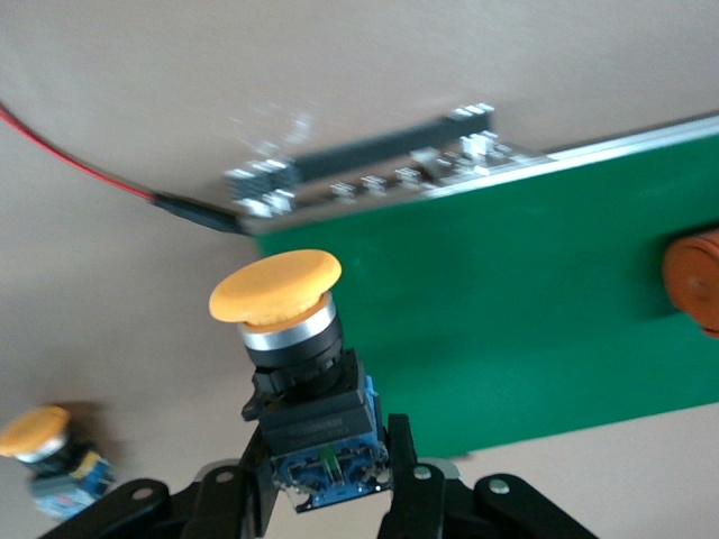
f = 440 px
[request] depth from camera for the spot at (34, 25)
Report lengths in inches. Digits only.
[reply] 8.3
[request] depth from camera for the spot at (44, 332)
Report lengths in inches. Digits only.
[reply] 11.0
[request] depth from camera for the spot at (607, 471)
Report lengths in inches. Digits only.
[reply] 13.7
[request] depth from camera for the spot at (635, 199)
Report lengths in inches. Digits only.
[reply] 7.2
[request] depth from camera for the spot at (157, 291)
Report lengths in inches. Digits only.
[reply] 10.6
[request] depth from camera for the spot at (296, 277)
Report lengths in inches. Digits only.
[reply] 4.9
